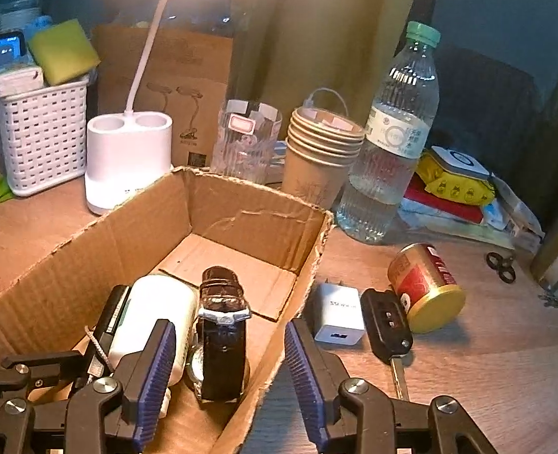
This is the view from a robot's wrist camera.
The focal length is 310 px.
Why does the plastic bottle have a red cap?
The bottle's cap is actually green, not red.

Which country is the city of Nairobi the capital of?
Nairobi is the capital of Kenya.

Report the depth value at pixel 214,409. I need it in cm.
about 15.7 cm

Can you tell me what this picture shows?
A black robotic gripper is over a wooden table with an open cardboard box holding a wristwatch and other items, surrounded by things like a water bottle, paper cups, a charger, a car key and a can.

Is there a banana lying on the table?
No, there is no banana on the table.

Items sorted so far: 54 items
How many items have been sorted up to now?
So far, 54 items have been sorted.

What's the range from the camera to the dark-strapped wristwatch at 222,328 in cm?
about 13.7 cm

